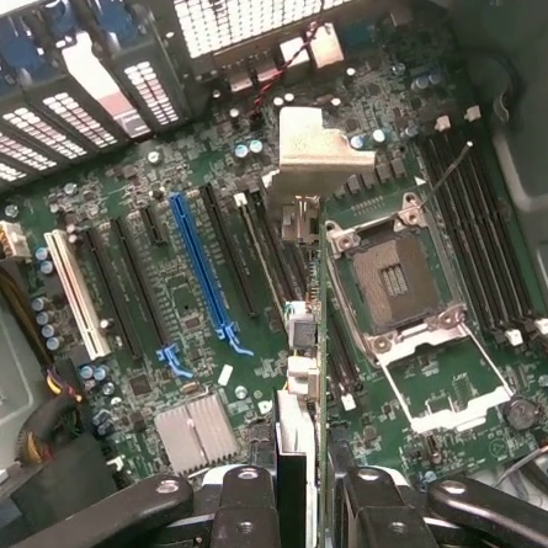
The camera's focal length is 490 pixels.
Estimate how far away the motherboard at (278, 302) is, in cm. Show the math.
Actual size ~ 30.7 cm
Edge pixels: (80, 380), (513, 211)
Apparent size = sqrt((513 - 80)**2 + (380 - 211)**2) = 465 px
Depth = focal length * actual size / apparent size = 490 * 30.7 / 465 = 32.4 cm
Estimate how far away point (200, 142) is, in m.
0.32
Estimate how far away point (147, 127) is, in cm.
30.0
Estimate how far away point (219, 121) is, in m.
0.32
